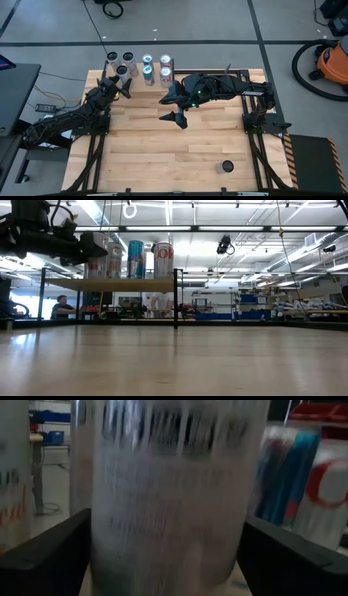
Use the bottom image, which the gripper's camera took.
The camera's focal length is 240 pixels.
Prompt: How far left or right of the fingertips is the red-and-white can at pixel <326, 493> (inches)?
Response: 5.8 in to the right

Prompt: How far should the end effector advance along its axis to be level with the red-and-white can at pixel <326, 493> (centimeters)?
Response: 9.3 cm

